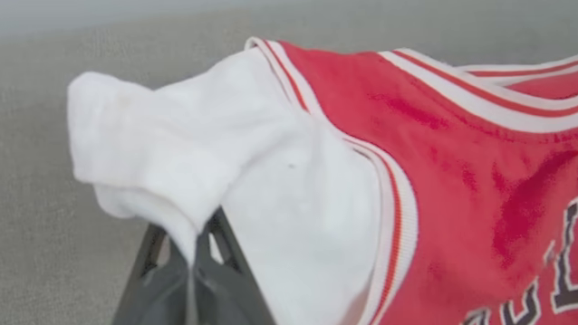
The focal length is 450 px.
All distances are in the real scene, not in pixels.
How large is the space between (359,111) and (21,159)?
0.790 ft

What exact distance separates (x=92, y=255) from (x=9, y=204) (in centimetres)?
7.1

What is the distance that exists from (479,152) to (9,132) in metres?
0.302

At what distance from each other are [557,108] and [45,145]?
0.312m

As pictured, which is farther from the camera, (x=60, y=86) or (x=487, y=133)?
(x=60, y=86)

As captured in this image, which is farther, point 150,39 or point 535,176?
point 150,39

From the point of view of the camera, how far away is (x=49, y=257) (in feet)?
0.899

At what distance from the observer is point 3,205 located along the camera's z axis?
0.914 feet

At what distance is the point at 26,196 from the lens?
0.934 ft

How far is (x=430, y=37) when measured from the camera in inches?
17.52

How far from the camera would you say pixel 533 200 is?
23.3cm

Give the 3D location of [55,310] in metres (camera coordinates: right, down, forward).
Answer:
(-0.146, 0.095, 0.264)

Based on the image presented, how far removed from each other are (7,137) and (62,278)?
11.6cm

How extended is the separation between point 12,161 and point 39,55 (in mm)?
97

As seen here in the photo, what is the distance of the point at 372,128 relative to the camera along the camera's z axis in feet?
0.669

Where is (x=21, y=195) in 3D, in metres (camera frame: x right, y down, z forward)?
(-0.186, 0.024, 0.284)

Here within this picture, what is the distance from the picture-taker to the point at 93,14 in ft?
1.516

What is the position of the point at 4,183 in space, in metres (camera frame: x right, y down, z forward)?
(-0.200, 0.016, 0.284)

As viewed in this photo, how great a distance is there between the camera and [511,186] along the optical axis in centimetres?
23.1

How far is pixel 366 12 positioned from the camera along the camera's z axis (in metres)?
0.442
